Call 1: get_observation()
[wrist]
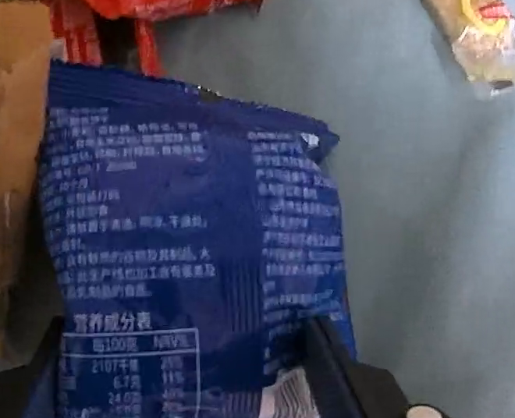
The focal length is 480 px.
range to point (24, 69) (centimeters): 10.3
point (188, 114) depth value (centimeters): 11.5
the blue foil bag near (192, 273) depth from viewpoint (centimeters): 10.2
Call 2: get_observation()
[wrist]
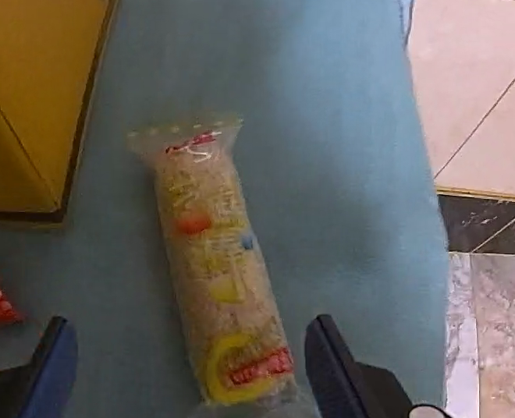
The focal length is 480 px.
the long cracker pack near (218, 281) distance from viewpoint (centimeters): 15.0
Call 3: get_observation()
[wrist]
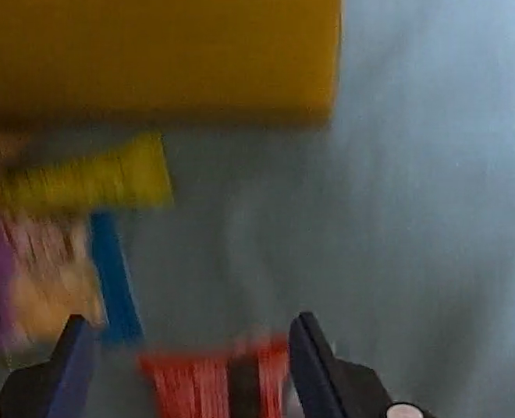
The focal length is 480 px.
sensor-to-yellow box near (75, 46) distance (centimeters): 18.2
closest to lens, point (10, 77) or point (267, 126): point (10, 77)
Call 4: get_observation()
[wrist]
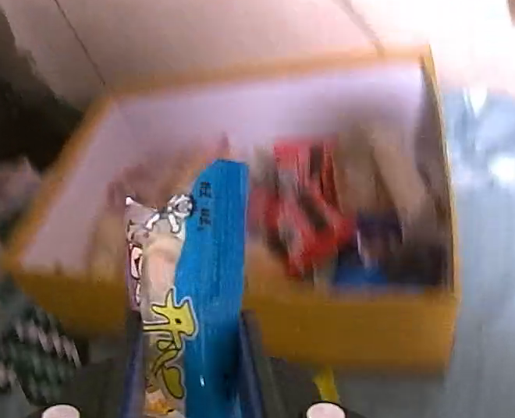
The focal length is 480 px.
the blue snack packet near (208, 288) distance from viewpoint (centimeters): 11.3
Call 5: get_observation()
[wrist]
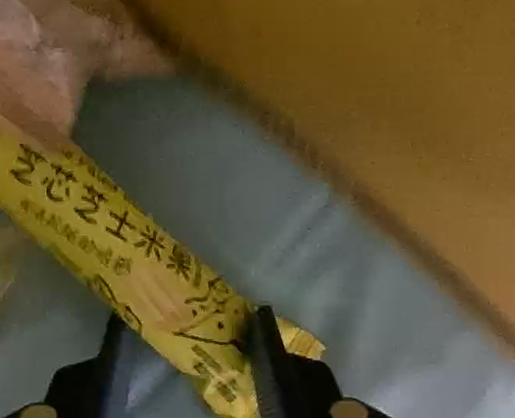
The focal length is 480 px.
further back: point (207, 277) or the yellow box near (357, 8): point (207, 277)
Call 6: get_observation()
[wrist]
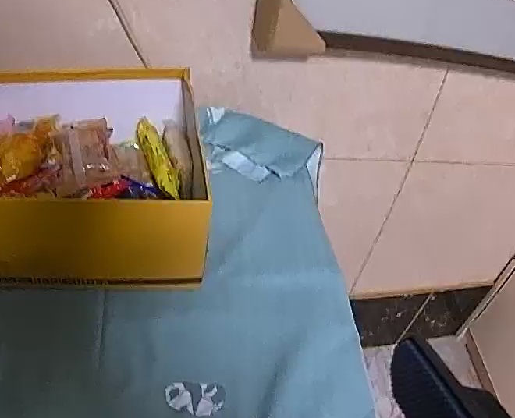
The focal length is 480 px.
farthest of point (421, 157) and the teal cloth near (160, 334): point (421, 157)
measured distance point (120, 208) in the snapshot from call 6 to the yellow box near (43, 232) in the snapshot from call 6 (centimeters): 7.5
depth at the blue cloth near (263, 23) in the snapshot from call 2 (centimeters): 23.1
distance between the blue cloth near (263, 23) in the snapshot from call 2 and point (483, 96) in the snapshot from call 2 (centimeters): 43.6
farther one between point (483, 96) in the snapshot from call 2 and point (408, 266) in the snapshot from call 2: point (483, 96) in the snapshot from call 2
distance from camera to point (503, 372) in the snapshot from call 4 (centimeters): 29.8
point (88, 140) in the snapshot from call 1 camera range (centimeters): 10.5
